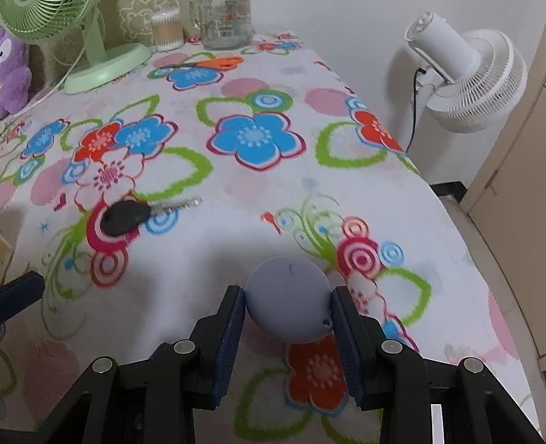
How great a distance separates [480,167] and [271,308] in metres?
1.29

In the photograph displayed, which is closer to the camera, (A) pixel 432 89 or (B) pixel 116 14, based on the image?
(B) pixel 116 14

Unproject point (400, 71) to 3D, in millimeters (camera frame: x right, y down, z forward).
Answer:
(334, -403, 606)

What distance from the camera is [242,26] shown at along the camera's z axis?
0.36 m

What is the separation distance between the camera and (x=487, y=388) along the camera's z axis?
49 mm

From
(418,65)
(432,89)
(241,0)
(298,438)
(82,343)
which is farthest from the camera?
(418,65)

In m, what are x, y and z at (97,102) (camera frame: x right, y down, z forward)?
(-0.238, -0.160, 0.296)

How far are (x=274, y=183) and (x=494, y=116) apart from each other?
0.50 meters

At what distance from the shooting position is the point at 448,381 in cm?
6.1

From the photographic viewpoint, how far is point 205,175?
0.656 feet

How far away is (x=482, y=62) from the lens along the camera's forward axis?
37.8 cm

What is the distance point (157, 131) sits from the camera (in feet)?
0.78

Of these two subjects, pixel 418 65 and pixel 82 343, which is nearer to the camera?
pixel 82 343

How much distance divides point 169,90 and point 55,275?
9.66 inches

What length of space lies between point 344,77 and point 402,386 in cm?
69.5

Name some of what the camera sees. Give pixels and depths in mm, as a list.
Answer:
- flowered tablecloth [244,186]: 193 mm
- white floor fan [466,73]: 409 mm
- round grey-lilac case [287,299]: 116 mm

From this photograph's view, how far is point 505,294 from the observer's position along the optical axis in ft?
2.76

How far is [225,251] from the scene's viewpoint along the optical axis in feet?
0.53
